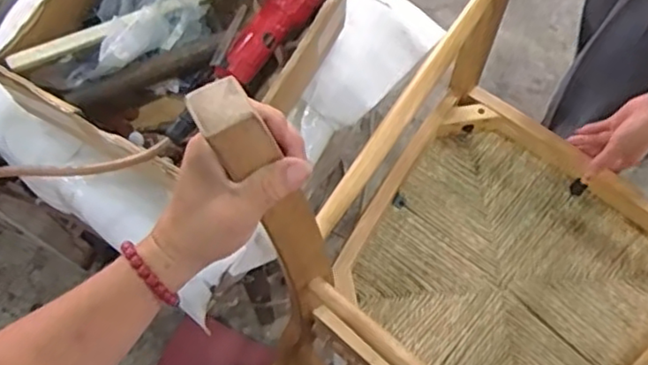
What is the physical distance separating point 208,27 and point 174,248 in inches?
17.38

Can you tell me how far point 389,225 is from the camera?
2.994ft

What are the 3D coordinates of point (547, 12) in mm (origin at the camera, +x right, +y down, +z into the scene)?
(594, -451, 1715)

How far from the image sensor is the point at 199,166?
1.359ft

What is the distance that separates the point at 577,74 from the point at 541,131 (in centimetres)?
15.8

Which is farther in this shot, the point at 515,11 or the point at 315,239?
the point at 515,11

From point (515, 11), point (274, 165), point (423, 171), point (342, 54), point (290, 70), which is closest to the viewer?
point (274, 165)

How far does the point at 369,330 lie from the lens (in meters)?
0.686

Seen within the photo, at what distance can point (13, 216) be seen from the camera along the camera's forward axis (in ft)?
3.775

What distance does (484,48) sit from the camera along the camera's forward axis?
0.845 metres

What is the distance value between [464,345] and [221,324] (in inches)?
27.15

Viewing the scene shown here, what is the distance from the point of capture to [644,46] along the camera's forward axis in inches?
33.58

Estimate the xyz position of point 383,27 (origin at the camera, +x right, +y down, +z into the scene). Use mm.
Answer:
(82, -213, 882)

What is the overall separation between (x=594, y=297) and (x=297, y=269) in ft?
1.484

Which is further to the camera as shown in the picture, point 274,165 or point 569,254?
point 569,254

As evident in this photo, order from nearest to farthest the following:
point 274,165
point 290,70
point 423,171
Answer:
point 274,165
point 290,70
point 423,171

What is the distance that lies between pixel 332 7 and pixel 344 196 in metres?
0.235

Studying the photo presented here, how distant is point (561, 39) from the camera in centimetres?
167.4

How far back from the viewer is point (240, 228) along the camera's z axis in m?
0.414

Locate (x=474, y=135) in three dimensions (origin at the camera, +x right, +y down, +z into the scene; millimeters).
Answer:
(224, -70, 965)

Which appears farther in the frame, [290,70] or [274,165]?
[290,70]

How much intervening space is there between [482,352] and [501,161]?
27.8 cm

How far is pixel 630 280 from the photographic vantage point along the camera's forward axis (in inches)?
34.89
